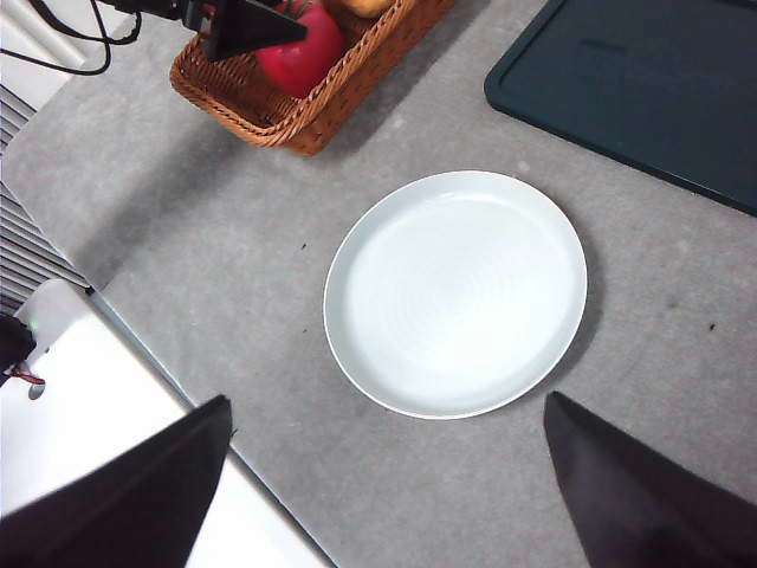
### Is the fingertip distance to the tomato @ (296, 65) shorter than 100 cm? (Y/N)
Y

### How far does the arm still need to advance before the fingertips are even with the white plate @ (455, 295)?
24.7 cm

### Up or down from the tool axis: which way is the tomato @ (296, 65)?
up

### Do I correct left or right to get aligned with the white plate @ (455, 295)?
right

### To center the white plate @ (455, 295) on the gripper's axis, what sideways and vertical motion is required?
right by 4.8 cm; down by 7.4 cm

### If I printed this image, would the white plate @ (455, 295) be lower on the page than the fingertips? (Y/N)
N

